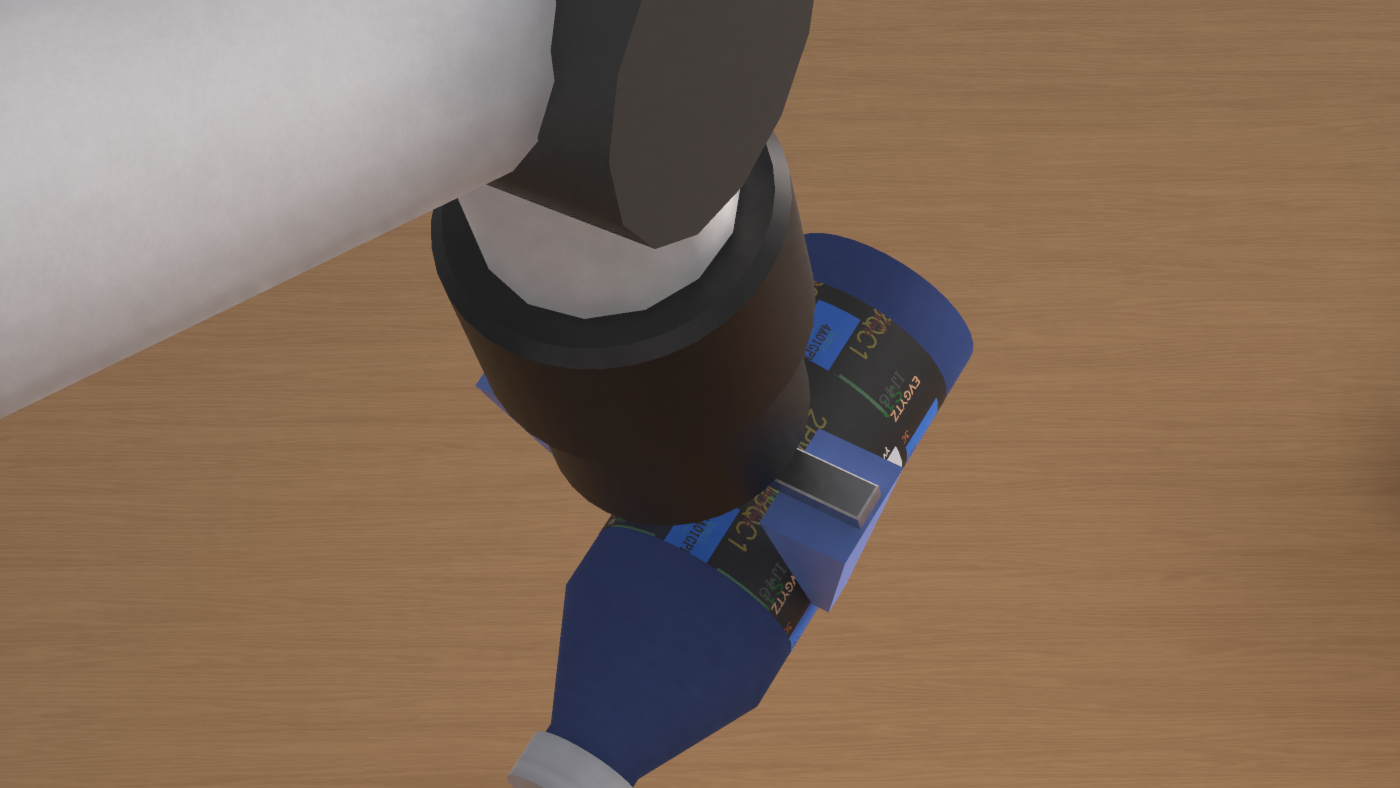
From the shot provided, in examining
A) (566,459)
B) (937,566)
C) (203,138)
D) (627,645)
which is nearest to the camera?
(203,138)

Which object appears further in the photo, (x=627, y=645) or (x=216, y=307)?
(x=627, y=645)

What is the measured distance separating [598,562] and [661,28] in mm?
241

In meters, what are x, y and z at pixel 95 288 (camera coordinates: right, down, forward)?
(-0.078, -0.014, 0.326)

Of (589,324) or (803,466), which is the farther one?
(803,466)

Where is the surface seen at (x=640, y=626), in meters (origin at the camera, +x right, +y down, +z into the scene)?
(-0.015, 0.057, 0.615)

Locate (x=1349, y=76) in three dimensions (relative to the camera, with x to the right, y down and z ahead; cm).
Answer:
(71.0, -34.7, 274.6)

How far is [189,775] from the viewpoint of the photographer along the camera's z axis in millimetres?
2036

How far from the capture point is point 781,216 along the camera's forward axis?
503mm

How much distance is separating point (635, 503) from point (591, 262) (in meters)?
0.097

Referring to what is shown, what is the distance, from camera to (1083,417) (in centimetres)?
234.7

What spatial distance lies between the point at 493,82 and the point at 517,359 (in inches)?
4.46

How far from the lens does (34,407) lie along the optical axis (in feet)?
7.735

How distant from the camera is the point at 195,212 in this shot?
340 mm

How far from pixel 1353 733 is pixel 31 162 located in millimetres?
1884

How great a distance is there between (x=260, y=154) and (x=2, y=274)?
0.163 feet

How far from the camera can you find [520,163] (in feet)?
1.399

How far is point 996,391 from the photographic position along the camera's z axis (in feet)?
7.786

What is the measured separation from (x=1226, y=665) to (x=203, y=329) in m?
1.022

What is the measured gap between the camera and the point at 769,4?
0.445 metres

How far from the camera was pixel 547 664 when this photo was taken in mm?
2123

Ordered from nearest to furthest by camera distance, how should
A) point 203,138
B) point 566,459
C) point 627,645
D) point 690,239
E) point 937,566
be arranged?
1. point 203,138
2. point 690,239
3. point 566,459
4. point 627,645
5. point 937,566
